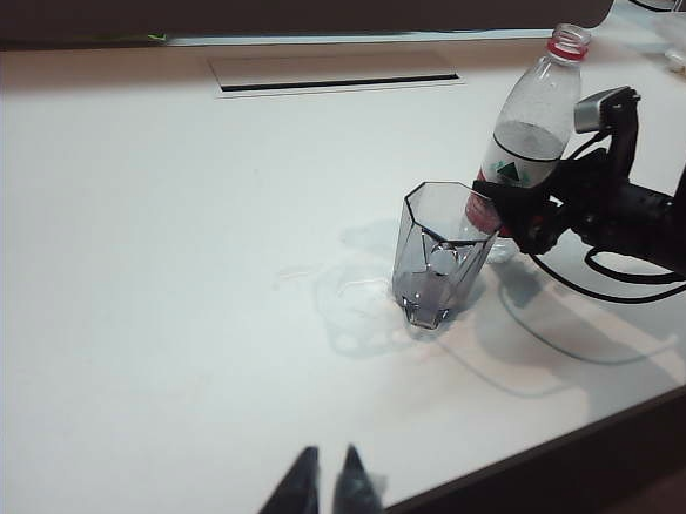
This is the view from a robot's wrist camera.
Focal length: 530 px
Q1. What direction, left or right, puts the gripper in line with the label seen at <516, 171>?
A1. Right

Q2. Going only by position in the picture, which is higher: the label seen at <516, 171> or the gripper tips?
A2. The label seen at <516, 171>

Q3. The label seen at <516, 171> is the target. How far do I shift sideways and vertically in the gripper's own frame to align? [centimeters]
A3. 12.1 cm right, then 8.3 cm down

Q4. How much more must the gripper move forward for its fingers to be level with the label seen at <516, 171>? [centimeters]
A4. 37.8 cm

